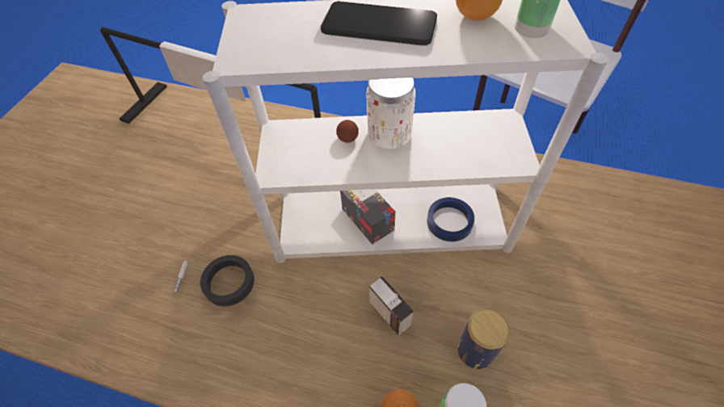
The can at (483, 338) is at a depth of 68.9 cm.
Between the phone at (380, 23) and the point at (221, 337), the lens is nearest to the phone at (380, 23).
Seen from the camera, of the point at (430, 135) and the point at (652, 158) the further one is the point at (652, 158).
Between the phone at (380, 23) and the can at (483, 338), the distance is 49.1 cm.
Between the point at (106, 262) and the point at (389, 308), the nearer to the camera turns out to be the point at (389, 308).
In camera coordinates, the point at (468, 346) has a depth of 72.5 cm.
